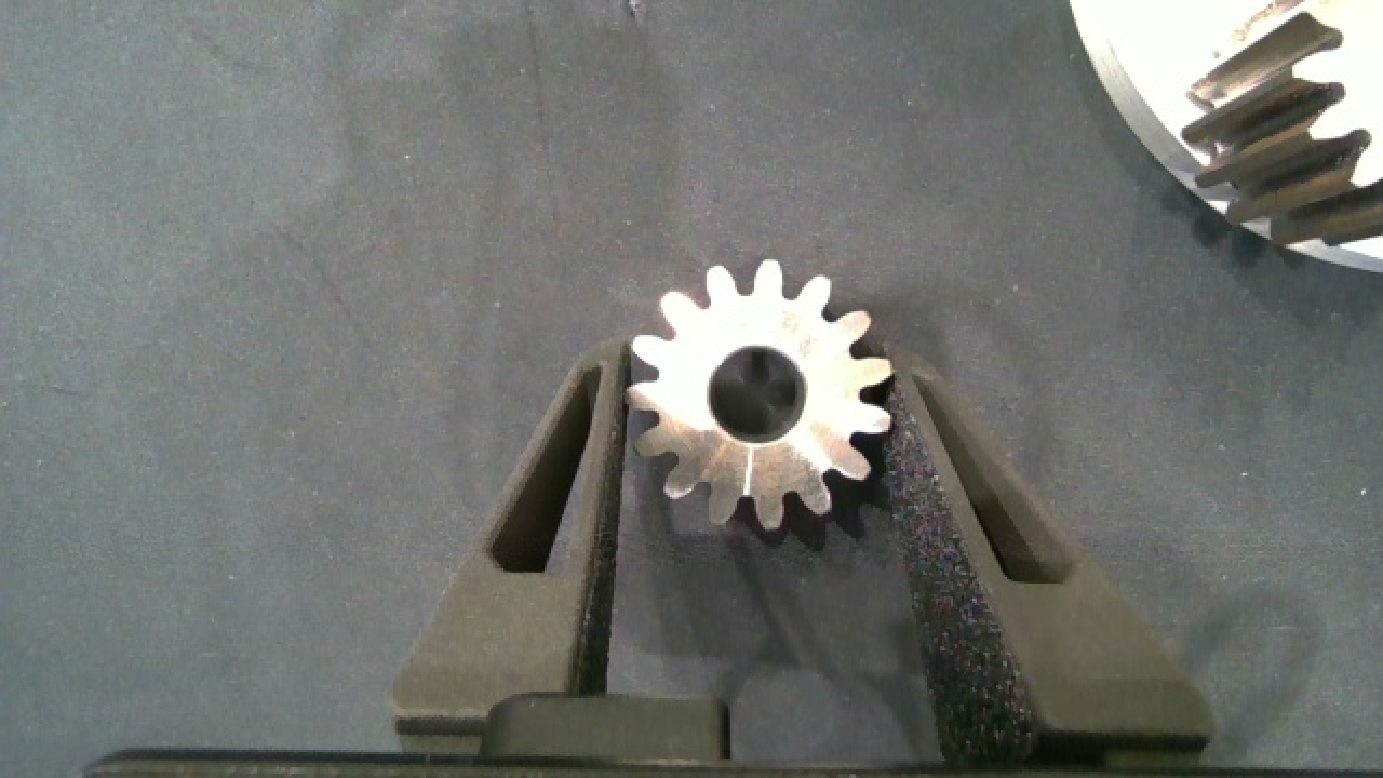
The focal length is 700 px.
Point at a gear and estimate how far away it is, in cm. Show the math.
Pixel: (761, 338)
Edges: (747, 495), (776, 261)
Apparent size = sqrt((776 - 747)^2 + (495 - 261)^2) = 236 px
Real size: about 3.6 cm
Depth = focal length * real size / apparent size = 700 * 3.6 / 236 = 10.7 cm
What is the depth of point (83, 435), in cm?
14.3
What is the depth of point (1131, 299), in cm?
13.1
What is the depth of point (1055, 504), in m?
0.13
